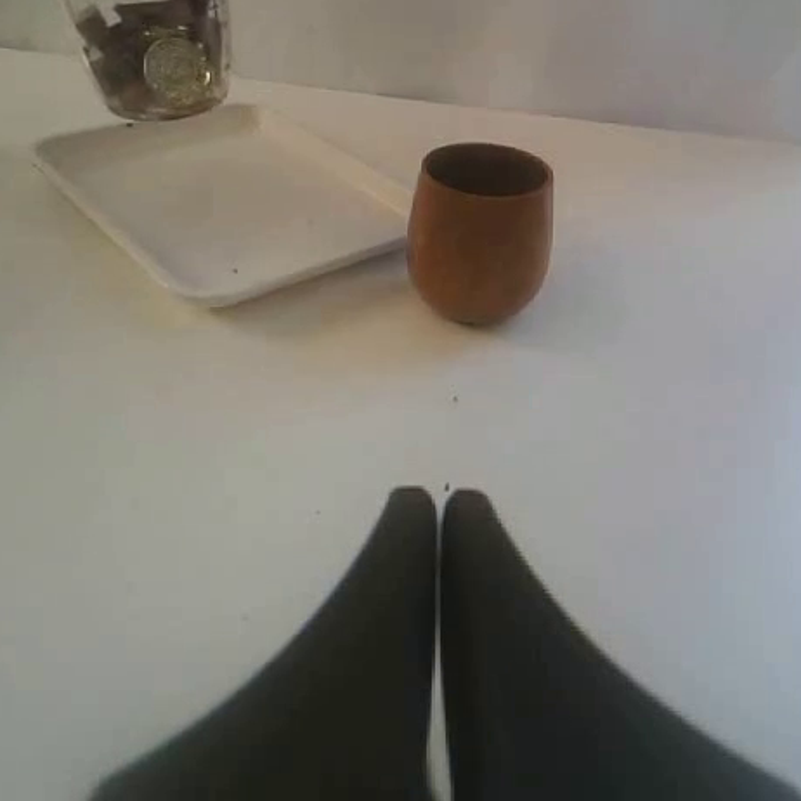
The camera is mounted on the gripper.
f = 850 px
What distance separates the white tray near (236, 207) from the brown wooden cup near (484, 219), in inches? 8.0 in
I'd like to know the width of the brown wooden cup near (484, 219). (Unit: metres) 0.070 m
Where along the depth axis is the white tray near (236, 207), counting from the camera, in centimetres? 53.4 cm
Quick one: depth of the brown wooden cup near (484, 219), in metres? 0.397 m
